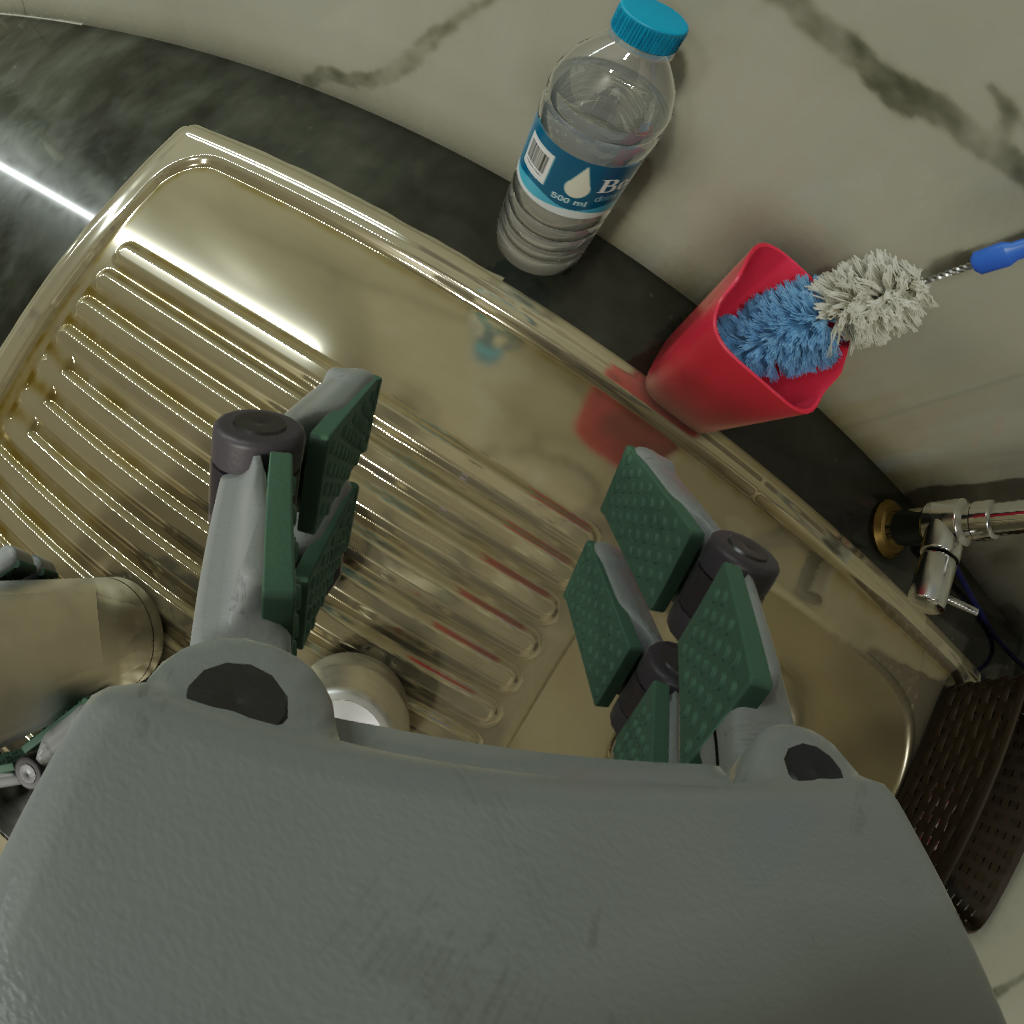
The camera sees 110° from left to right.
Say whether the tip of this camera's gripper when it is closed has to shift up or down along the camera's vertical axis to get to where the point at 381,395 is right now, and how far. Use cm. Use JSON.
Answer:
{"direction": "up", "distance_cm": 7.3}

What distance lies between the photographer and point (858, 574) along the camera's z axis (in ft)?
1.23

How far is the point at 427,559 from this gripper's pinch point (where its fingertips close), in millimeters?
187

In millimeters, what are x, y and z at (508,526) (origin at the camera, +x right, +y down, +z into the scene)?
(-2, 9, 318)

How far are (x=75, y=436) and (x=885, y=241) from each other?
49.7 cm

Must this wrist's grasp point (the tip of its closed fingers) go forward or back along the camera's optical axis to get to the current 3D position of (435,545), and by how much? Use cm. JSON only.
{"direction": "forward", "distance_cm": 17.8}

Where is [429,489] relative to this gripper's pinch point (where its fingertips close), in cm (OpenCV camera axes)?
(-4.1, -1.6, 18.0)

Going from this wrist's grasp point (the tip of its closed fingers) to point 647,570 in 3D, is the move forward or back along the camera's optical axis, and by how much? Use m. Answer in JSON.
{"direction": "back", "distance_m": 0.019}

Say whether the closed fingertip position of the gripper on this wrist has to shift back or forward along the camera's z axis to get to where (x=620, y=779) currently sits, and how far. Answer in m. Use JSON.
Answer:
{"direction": "back", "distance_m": 0.085}

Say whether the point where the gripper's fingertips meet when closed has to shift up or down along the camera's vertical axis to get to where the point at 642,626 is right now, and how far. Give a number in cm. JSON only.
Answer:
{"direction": "down", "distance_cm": 2.4}

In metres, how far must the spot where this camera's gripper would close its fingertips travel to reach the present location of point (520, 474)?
0.20

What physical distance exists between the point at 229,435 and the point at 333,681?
0.20m

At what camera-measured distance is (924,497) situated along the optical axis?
1.239ft

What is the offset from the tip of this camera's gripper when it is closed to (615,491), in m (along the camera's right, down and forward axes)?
(0.034, -0.008, 0.008)

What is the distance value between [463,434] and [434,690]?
0.15 metres

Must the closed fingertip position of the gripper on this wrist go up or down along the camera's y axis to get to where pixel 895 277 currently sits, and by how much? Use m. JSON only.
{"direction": "up", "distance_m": 0.111}

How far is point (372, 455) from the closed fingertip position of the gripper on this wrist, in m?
0.19

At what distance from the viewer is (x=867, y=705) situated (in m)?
0.43

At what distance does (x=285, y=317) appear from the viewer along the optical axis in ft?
0.99

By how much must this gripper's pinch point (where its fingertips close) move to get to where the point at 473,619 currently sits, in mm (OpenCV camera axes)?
(-15, 60, 179)
